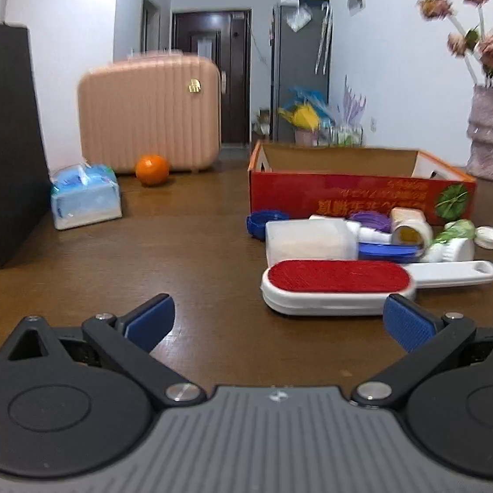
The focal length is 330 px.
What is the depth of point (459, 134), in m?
1.155
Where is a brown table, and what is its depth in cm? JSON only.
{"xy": [194, 239], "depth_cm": 37.8}
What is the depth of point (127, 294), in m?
0.270
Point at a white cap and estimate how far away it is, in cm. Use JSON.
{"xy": [490, 237], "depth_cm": 36.6}
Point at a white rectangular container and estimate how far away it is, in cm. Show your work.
Pixel: (308, 239)
Opposite edges: (265, 244), (355, 236)
Apparent size = sqrt((355 - 265)^2 + (244 - 236)^2) = 90 px
Physical size: about 8.7 cm
Depth = focal length * physical size / apparent size = 330 * 8.7 / 90 = 31.9 cm
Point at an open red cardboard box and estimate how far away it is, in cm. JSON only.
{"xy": [361, 195], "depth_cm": 41.3}
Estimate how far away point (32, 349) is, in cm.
7.0
